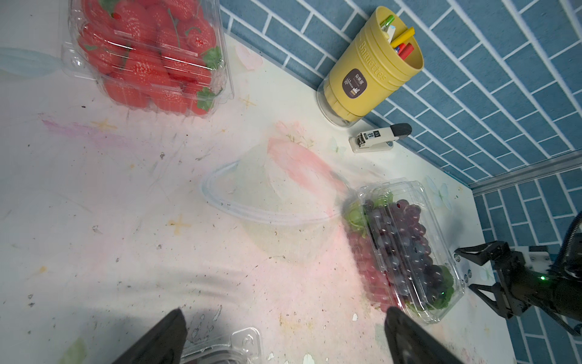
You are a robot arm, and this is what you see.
1. Tell me the up/down offset of the strawberry box at [150, 48] relative to the end effector's line of sight in the wrist image. Report lengths in inches.
4.7 inches up
2. How far do I need to slide sideways to line up with the strawberry box at [150, 48] in inches?
5.6 inches to the left
3. what's the forward distance to the strawberry box at [150, 48] from the fingertips along the approach axis
Report lengths in inches.
7.8 inches
